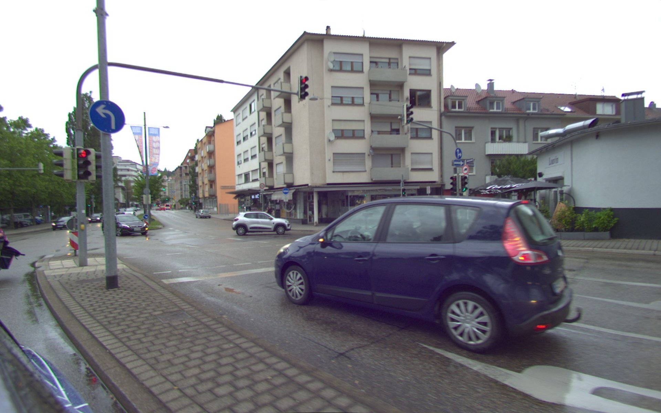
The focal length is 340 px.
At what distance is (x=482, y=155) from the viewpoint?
3275cm

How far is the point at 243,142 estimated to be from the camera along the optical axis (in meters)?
49.2

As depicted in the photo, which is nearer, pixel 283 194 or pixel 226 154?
pixel 283 194

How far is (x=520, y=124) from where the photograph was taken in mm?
33425

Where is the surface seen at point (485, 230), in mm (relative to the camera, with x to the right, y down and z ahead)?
(1637, 245, 3503)

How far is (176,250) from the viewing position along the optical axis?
13.8m

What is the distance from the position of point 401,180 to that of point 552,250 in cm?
2561

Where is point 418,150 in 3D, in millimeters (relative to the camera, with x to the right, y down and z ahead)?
(8572, -4893, 31566)

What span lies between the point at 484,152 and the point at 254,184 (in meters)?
27.8

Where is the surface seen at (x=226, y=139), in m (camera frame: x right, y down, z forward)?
(-20.09, -12.85, 69.34)

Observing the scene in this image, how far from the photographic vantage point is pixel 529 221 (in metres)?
3.42

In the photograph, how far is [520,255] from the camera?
10.7 feet

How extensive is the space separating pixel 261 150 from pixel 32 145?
88.7 feet

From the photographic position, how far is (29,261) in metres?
11.5

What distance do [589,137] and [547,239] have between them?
561 inches

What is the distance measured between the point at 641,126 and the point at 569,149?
3.53 meters

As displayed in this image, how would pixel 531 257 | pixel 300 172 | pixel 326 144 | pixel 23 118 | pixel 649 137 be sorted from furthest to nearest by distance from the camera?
1. pixel 23 118
2. pixel 300 172
3. pixel 326 144
4. pixel 649 137
5. pixel 531 257

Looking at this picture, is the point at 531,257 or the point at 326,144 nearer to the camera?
the point at 531,257

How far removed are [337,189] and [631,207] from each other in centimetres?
2024

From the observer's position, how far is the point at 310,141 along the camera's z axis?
3022 centimetres

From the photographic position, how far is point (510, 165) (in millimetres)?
29719

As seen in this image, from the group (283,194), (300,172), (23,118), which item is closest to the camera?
(300,172)

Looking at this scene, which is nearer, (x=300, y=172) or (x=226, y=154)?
(x=300, y=172)
